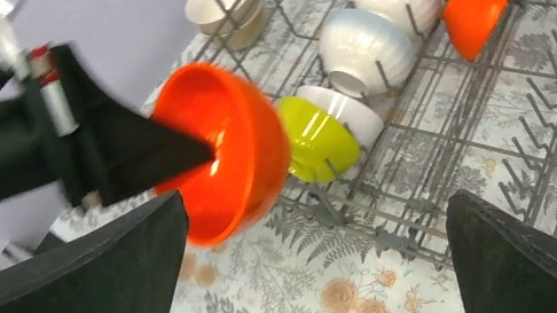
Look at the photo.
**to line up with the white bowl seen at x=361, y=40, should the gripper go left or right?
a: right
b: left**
a: right

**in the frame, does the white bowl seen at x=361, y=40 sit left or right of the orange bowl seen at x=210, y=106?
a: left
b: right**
b: right

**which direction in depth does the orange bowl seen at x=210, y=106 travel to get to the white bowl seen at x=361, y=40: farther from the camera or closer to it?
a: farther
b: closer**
a: farther

